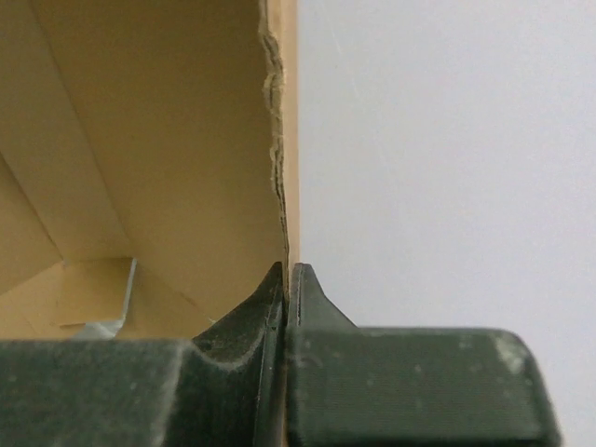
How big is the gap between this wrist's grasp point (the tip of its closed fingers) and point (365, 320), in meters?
0.438

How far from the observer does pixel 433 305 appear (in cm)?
48.2

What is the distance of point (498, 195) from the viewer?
1.282ft

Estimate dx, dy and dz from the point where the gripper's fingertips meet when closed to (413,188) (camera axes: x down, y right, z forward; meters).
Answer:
(-0.055, 0.126, 0.281)

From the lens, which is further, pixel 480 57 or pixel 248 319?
pixel 480 57

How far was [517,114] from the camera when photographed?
0.360 meters

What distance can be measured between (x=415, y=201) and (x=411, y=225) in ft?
0.100

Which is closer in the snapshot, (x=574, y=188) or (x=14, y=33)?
(x=14, y=33)

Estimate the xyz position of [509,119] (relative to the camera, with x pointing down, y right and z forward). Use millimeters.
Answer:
(-95, 195, 363)

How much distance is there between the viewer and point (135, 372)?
32mm

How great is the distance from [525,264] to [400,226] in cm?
13.3

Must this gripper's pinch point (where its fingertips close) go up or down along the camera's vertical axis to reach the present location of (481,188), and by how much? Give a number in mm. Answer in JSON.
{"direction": "up", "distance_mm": 53}

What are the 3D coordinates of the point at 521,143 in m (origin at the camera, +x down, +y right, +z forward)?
(-0.074, 0.208, 0.368)

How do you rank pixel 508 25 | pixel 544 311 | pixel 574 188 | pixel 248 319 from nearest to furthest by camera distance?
1. pixel 248 319
2. pixel 508 25
3. pixel 574 188
4. pixel 544 311

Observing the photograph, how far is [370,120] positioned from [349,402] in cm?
42.0

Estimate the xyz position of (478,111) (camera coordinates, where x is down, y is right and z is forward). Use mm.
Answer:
(-104, 168, 369)

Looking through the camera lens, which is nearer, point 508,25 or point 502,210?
point 508,25

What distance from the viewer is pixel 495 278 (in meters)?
0.422

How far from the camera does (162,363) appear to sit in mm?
33

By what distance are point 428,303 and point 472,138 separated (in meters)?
0.206

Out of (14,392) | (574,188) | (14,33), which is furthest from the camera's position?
(574,188)

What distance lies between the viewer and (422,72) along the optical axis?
37.5cm

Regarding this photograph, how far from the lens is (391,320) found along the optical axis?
532 millimetres

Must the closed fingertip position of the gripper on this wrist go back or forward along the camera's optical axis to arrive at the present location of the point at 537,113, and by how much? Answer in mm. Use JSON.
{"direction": "forward", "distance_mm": 205}

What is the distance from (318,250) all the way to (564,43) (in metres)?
0.353

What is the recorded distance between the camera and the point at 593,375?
41.3 centimetres

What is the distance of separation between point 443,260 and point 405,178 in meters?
0.103
